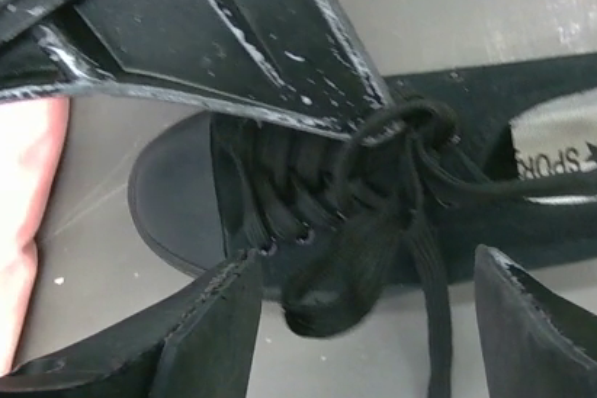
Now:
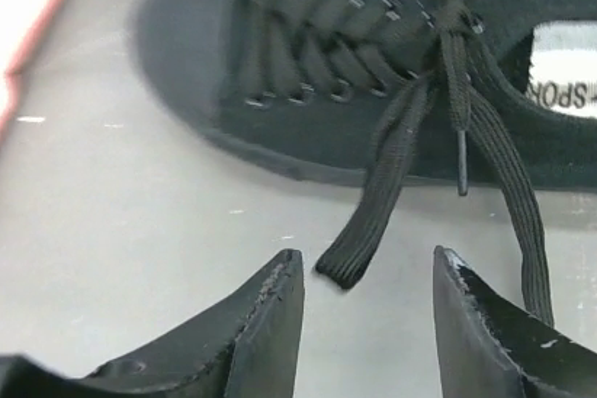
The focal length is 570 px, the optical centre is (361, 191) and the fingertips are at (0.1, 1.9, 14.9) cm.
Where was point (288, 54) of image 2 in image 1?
[281, 201]
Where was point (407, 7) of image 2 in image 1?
[382, 134]
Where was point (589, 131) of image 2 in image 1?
[590, 211]
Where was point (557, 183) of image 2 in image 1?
[573, 258]
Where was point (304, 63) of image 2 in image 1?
[299, 206]
